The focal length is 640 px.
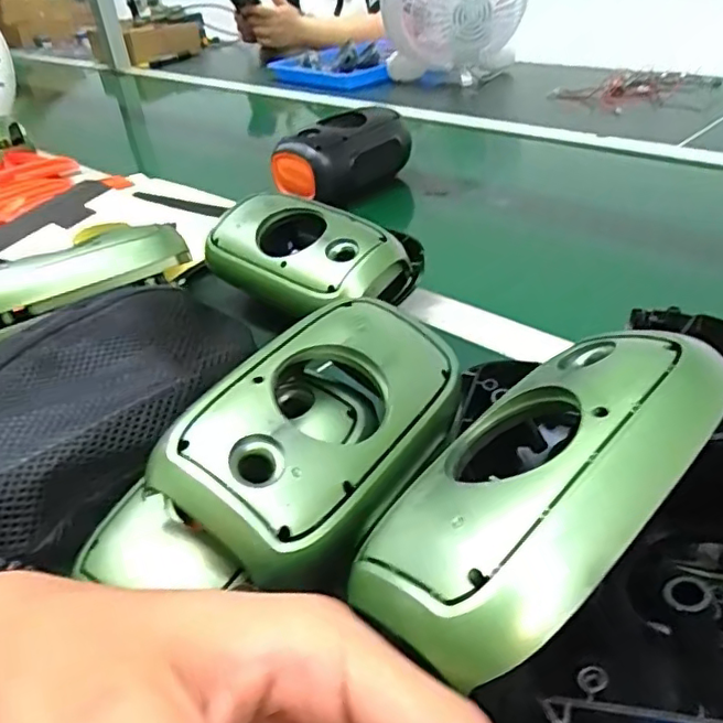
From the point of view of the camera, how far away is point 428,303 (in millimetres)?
488

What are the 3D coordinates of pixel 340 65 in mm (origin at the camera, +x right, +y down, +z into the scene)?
(-42, -572, 1228)

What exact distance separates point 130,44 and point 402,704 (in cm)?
189.9

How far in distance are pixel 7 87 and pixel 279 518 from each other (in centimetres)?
92.5

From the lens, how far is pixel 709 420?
0.217 metres

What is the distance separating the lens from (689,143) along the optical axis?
2.528 ft

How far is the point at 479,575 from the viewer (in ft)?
0.612

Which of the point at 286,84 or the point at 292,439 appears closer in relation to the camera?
the point at 292,439

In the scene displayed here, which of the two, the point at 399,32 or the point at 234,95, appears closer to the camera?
the point at 399,32

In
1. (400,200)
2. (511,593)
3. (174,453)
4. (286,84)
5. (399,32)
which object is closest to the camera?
(511,593)

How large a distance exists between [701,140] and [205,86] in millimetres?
1092

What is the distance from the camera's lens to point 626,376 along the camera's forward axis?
8.91 inches

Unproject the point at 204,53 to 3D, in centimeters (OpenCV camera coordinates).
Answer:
(-42.5, -83.3, 171.9)

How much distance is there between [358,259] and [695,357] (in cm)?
24.4

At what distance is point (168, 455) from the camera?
253 millimetres

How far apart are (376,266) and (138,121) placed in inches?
41.18

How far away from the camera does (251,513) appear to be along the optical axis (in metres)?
0.244

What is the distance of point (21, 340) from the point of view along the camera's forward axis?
372mm

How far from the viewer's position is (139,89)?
152.9cm

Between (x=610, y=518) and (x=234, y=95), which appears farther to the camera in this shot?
(x=234, y=95)

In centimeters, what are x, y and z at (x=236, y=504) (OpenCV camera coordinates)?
(-4.8, 5.5, 24.4)

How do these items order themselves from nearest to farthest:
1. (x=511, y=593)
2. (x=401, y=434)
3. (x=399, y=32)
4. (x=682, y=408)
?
(x=511, y=593), (x=682, y=408), (x=401, y=434), (x=399, y=32)

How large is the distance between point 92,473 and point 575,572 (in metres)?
0.236
